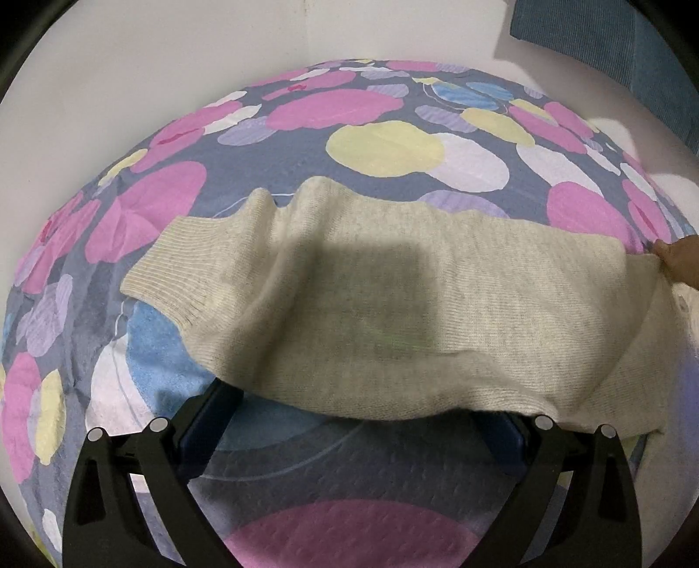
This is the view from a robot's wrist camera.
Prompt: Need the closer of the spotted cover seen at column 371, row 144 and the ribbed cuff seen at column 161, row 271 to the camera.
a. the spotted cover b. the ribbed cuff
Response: b

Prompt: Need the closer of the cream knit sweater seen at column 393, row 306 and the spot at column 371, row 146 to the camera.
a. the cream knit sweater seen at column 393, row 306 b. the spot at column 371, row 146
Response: a

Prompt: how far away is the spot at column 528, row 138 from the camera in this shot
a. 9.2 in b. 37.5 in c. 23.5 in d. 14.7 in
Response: a

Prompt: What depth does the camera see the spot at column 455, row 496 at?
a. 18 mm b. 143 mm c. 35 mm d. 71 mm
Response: d

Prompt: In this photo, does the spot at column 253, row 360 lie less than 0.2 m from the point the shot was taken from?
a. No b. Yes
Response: b

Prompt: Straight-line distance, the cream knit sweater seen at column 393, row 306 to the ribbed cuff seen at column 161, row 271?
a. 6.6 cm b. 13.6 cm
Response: b

